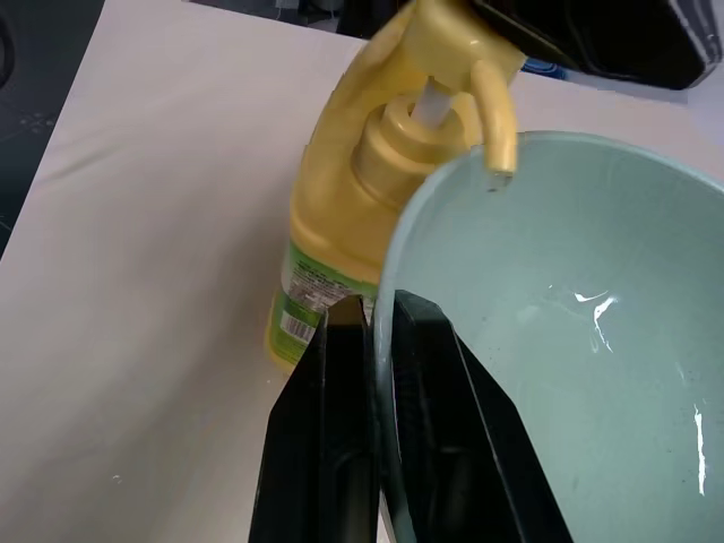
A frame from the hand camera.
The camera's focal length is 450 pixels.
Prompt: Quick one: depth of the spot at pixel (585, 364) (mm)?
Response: 136

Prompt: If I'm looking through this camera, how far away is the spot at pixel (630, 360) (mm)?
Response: 138

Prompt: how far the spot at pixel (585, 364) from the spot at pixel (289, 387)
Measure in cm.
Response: 10.6

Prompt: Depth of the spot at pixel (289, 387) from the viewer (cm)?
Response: 6.7

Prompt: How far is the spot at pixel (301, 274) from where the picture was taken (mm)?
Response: 175

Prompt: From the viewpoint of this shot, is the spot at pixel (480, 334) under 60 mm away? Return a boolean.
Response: false

